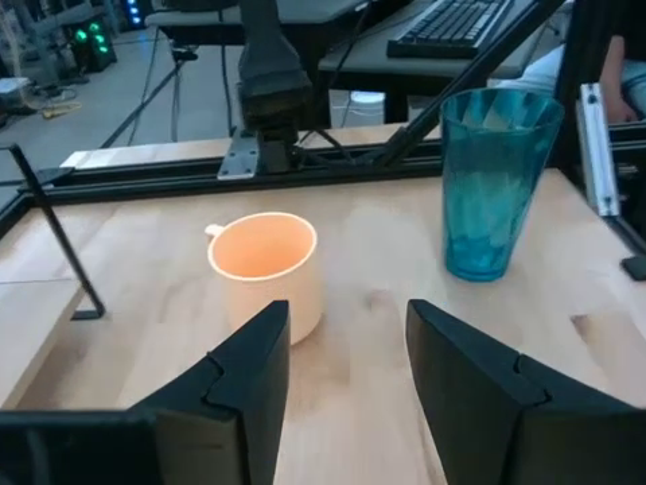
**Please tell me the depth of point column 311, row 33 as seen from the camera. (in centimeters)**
76.8 centimeters

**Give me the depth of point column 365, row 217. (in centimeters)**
51.2 centimeters

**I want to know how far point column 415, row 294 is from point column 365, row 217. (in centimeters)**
13.6 centimeters

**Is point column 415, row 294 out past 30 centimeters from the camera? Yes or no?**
yes

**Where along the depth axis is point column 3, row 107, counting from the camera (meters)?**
3.450 meters

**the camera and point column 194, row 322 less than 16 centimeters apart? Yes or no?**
no

